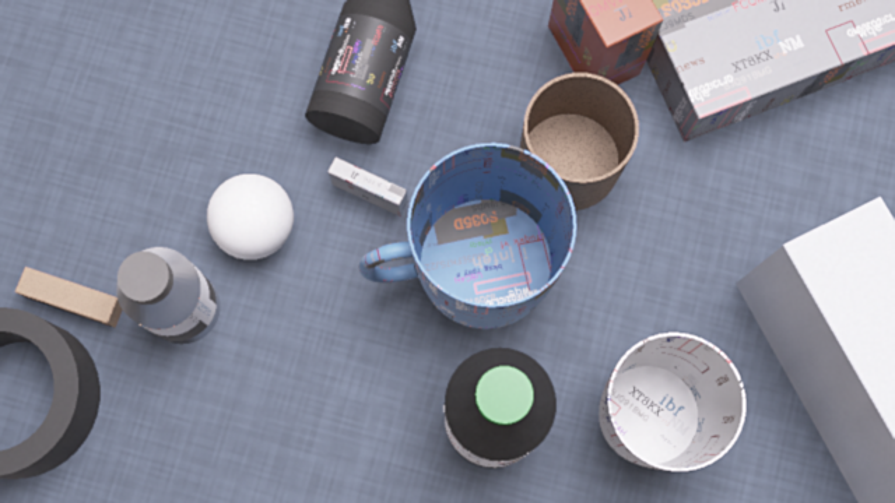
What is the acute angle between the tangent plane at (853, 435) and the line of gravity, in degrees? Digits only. 0
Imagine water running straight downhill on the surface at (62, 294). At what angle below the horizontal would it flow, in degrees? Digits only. 0
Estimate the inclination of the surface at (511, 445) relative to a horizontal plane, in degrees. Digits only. 59
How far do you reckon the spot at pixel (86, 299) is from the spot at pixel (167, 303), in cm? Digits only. 9.9
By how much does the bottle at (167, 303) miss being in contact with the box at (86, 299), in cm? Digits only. 1.5
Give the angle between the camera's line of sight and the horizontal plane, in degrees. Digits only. 77
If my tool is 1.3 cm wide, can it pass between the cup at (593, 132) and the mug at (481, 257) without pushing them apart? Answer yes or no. no
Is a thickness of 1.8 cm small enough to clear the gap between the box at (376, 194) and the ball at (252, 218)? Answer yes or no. yes
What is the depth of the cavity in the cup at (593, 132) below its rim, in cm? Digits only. 7.0
